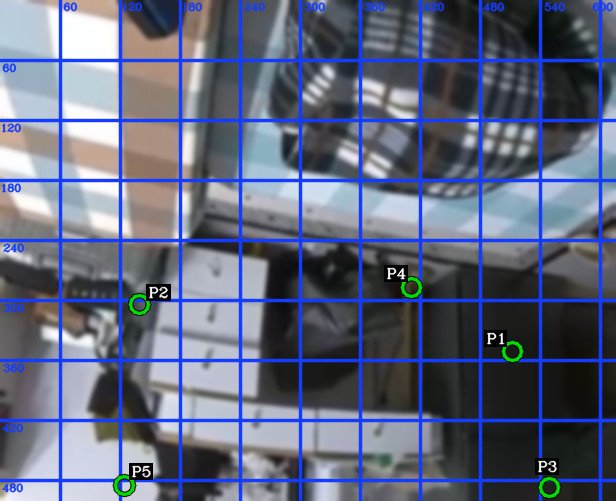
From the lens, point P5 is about 5.4 feet away.
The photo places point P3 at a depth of 5.1 feet.
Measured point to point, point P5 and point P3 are 4.8 feet apart.
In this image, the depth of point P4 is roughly 5.8 feet.
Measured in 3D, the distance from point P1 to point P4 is 1.4 feet.
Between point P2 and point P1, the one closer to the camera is point P2.
